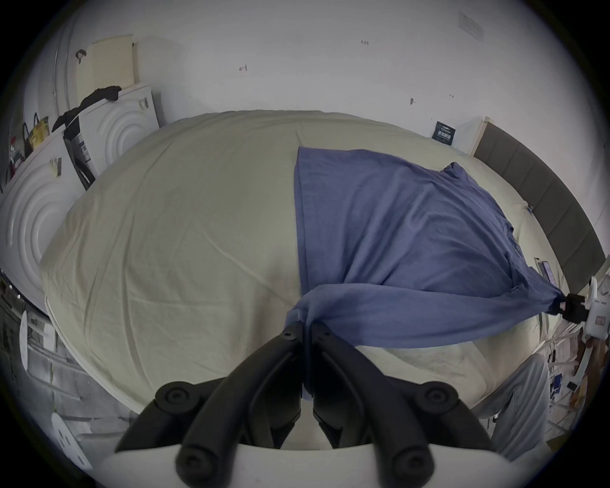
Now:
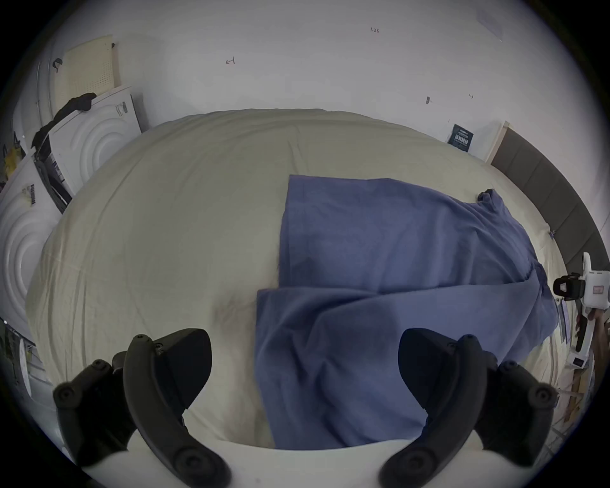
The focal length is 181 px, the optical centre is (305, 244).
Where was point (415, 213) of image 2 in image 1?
[382, 169]
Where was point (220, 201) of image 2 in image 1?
[254, 161]
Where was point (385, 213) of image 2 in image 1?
[361, 168]
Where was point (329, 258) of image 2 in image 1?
[325, 184]
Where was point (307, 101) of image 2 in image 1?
[307, 104]
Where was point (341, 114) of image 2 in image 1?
[336, 114]
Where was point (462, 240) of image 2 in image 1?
[419, 187]
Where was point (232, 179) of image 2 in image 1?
[259, 151]
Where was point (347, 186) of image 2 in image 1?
[336, 154]
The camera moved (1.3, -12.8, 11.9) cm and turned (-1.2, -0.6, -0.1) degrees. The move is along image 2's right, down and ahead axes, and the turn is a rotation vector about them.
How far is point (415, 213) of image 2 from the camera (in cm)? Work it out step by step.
Same point in image 1: (382, 169)
Lens distortion: too large to triangulate
Estimated depth ≈ 23.2 cm
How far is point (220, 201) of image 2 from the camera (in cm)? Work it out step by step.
Same point in image 1: (254, 161)
Lens distortion: too large to triangulate
Estimated depth ≈ 23.6 cm
